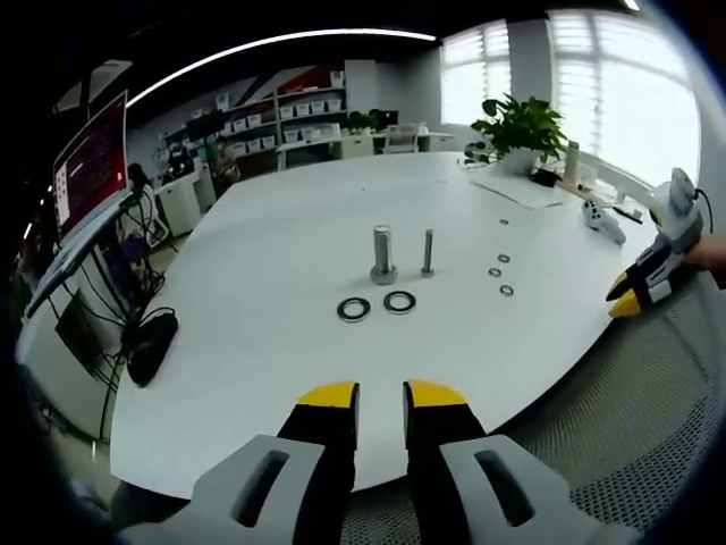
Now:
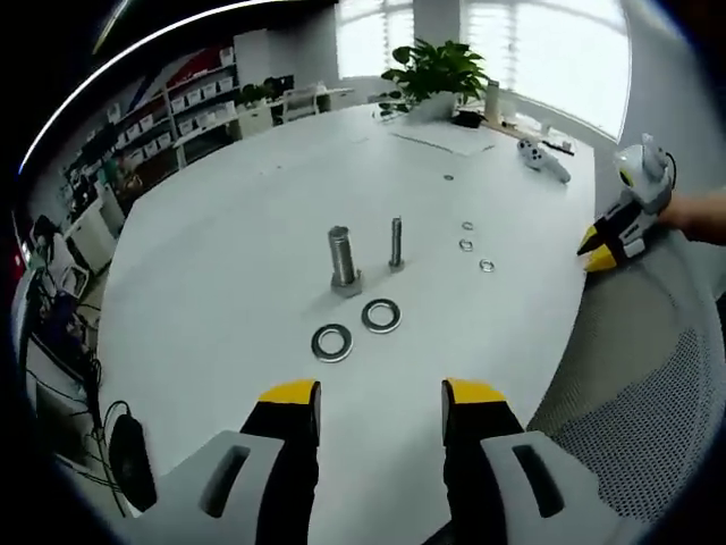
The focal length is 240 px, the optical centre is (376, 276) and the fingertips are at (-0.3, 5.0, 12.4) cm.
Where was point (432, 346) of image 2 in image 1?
[431, 335]
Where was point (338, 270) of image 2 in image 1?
[377, 262]
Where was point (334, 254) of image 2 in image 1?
[376, 248]
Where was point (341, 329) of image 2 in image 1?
[364, 303]
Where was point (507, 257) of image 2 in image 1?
[532, 289]
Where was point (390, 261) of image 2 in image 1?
[423, 268]
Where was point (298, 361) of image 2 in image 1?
[322, 317]
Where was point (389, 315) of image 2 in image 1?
[406, 303]
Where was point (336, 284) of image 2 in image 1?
[373, 273]
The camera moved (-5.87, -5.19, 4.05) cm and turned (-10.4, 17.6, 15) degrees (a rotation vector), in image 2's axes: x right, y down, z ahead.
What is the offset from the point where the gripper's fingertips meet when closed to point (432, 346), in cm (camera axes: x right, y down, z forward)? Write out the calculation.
Match in image 1: (431, 335)
Lens distortion: small
Corrected for the turn = (431, 335) rotated by (10.4, -17.6, -15) degrees = (364, 284)
Shift in x = 364 − 432 = -68 px
Pixels from centre = 364 − 376 = -12 px
Depth = (focal length × move right − pixels from centre × move ahead) ÷ shift = (240 × (-5.87) − (-12) × 4.05) ÷ (-68) = (-1408.8 − (-48.6)) ÷ (-68) = -1360.2 ÷ (-68) = 20.0 cm
Right of the camera ≈ 4.9 cm
Down from the camera ≈ 6.2 cm
From the fingertips = (right, down, depth) − fingertips = (4.9, 6.2, 20.0) − (-0.3, 5.0, 12.4) = (5.2, 1.2, 7.6) cm
Between the fingers? no
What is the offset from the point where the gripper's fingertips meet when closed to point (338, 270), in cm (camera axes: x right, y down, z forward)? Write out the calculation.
Match in image 1: (377, 262)
Lens distortion: small
Corrected for the turn = (377, 262) rotated by (10.4, -17.6, -15) degrees = (290, 226)
Shift in x = 290 − 338 = -48 px
Pixels from centre = 290 − 376 = -86 px
Depth = (focal length × move right − pixels from centre × move ahead) ÷ shift = (240 × (-5.87) − (-86) × 4.05) ÷ (-48) = (-1408.8 − (-348.3)) ÷ (-48) = -1060.5 ÷ (-48) = 22.1 cm
Right of the camera = (x − centre x) × depth ÷ focal length = (338 − 376) × 22.1 ÷ 240 = -3.5 cm
Down from the camera = (y − centre y) × depth ÷ focal length = (270 − 276) × 22.1 ÷ 240 = -0.6 cm
From the fingertips = (right, down, depth) − fingertips = (-3.5, -0.6, 22.1) − (-0.3, 5.0, 12.4) = (-3.2, -5.6, 9.7) cm
Between the fingers? no
